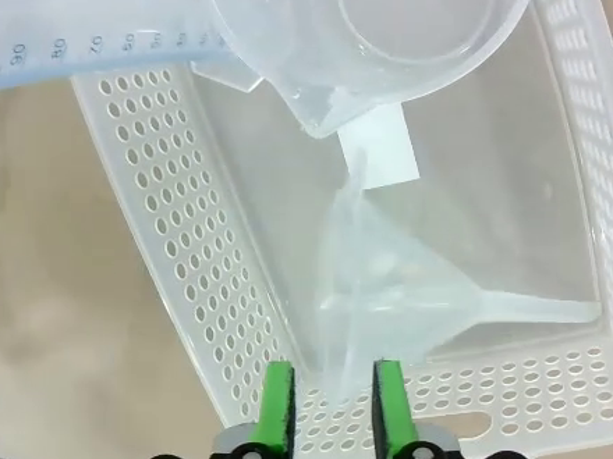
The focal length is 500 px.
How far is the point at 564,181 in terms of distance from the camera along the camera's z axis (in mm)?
228

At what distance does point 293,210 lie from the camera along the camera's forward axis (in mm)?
283

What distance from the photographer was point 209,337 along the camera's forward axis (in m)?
0.25

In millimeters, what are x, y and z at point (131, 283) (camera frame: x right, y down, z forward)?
(-125, 37, 344)

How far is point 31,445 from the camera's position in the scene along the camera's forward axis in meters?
0.49

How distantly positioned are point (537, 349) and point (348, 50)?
0.631 feet

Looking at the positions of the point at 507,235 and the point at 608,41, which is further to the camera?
the point at 507,235

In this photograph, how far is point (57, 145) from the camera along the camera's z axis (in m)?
0.33

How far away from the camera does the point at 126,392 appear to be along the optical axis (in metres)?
0.39

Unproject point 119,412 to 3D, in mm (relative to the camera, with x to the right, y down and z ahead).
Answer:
(-167, 160, 403)

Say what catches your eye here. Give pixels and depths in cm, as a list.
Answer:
- glossy white perforated plastic basket [211, 271]: 26.2 cm
- matt tan tabletop [66, 367]: 40.8 cm

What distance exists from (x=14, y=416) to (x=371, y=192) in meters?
0.49

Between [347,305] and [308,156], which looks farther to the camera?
[347,305]

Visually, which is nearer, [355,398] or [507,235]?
[507,235]

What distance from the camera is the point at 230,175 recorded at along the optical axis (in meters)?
0.29

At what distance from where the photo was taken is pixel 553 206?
23.4cm

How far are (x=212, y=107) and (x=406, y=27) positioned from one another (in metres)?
0.12

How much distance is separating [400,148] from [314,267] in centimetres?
8.7
